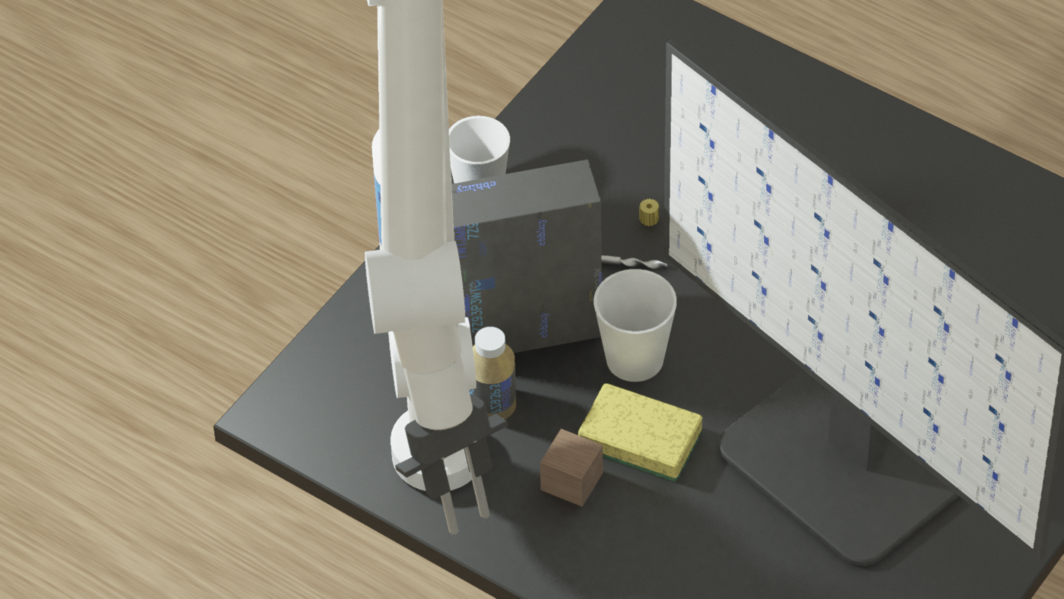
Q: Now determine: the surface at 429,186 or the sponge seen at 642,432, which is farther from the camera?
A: the sponge seen at 642,432
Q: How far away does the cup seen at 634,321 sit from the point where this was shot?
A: 3.94 meters
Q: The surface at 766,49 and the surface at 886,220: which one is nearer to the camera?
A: the surface at 886,220
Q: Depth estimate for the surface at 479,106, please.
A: 4.98 meters
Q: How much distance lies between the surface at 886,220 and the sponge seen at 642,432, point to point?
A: 0.45 meters
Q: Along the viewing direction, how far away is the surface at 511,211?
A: 3.79 meters
